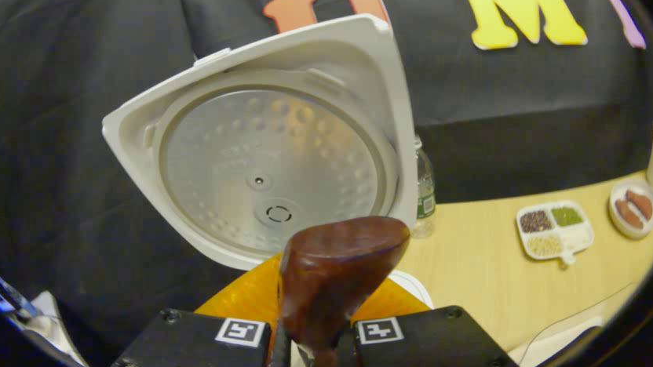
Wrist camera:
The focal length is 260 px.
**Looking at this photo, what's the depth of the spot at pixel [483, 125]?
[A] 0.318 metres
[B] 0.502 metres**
B

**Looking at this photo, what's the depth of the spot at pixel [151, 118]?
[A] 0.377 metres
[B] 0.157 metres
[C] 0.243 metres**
B

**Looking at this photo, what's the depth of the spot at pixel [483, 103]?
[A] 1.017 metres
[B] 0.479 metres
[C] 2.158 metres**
B

